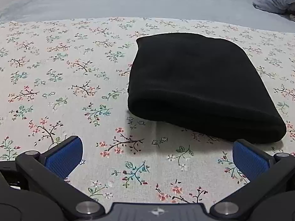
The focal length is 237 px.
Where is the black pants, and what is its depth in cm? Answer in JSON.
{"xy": [197, 84], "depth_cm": 30.2}
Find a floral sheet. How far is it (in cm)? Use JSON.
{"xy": [39, 91], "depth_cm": 36.6}
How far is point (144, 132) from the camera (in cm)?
29.9
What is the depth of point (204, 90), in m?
0.293
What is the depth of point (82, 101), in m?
0.350
